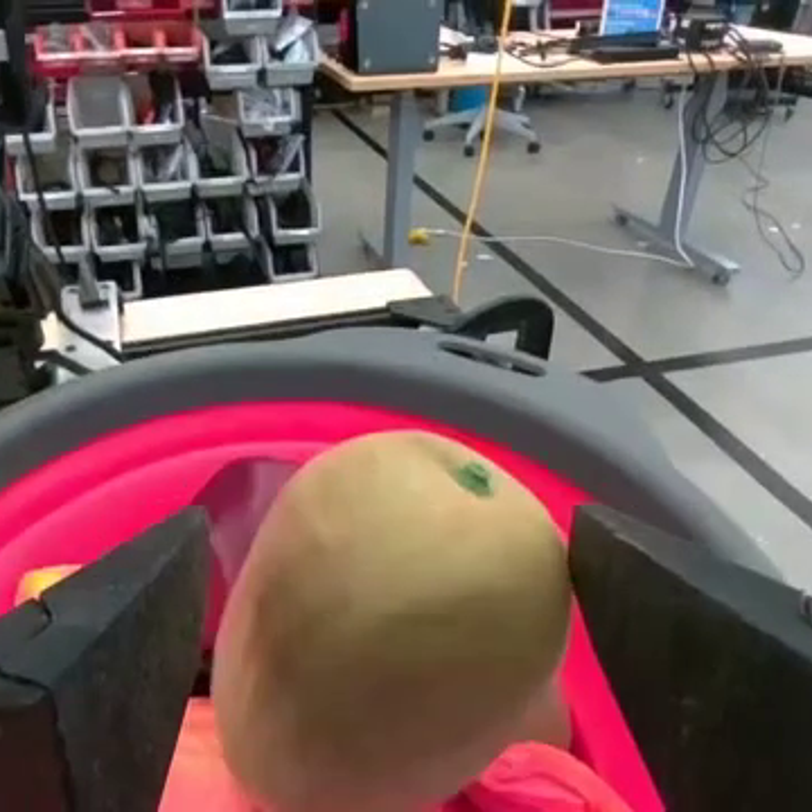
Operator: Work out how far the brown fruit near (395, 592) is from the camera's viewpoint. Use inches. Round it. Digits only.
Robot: 4
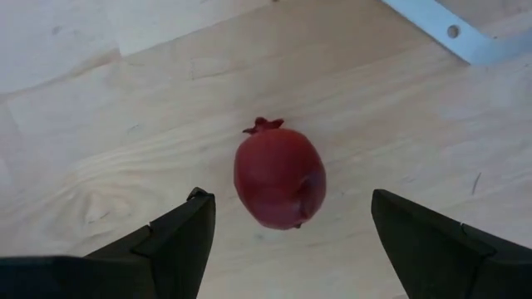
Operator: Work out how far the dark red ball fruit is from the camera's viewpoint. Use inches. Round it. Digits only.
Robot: 5
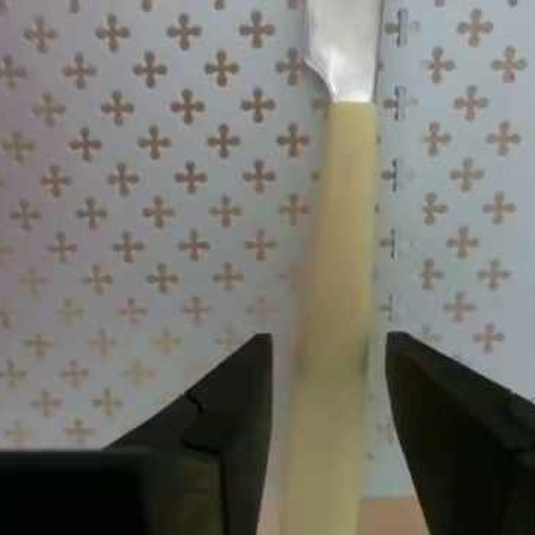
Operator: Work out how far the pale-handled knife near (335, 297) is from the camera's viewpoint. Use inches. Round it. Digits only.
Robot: 4
